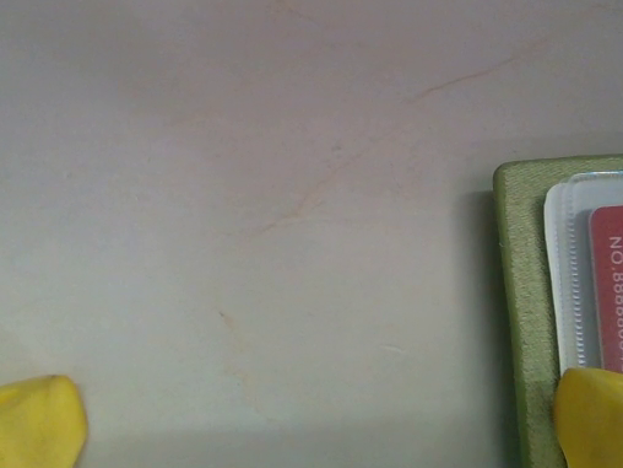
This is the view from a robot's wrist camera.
The estimated depth of the point at (519, 133) from the camera is 11.1 centimetres.
From the point at (451, 308) to the point at (309, 32) it is 6.8 centimetres.
The distance between the camera and the point at (340, 92) comes out to 10.5 centimetres.
The distance between the camera and the point at (1, 0) comes out to 9.4 centimetres.
The depth of the point at (343, 268) is 10.4 centimetres.
From where the picture was taken, the point at (129, 235) is about 9.7 centimetres away.
